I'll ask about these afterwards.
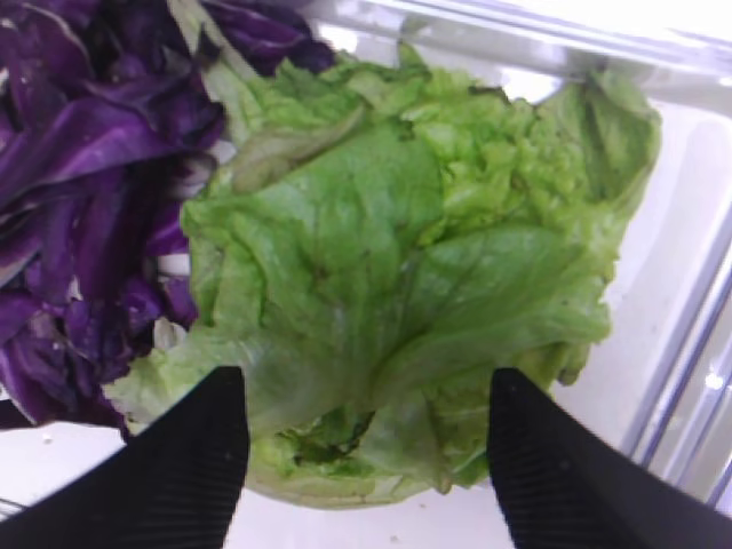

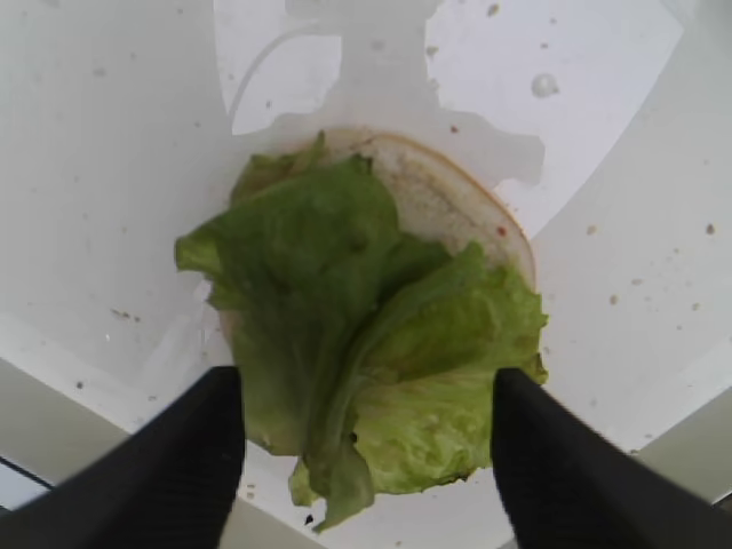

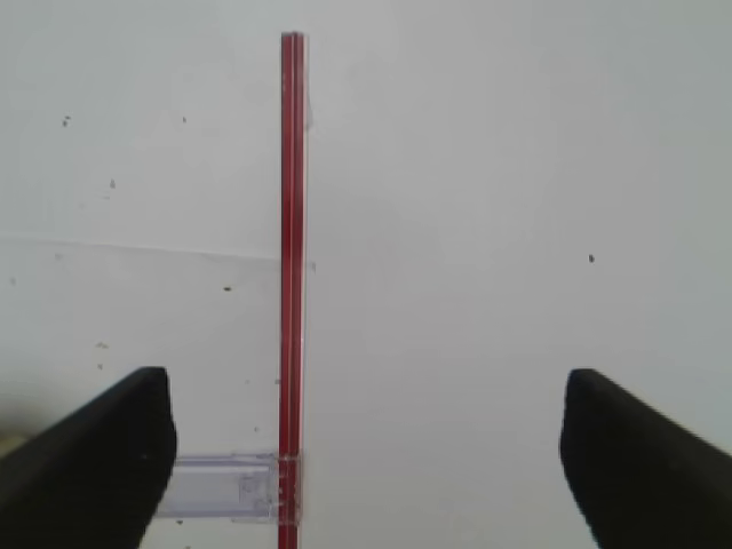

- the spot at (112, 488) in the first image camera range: 7.4 centimeters.
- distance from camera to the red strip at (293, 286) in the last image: 28.1 centimeters.
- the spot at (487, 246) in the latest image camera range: 28.4 centimeters.
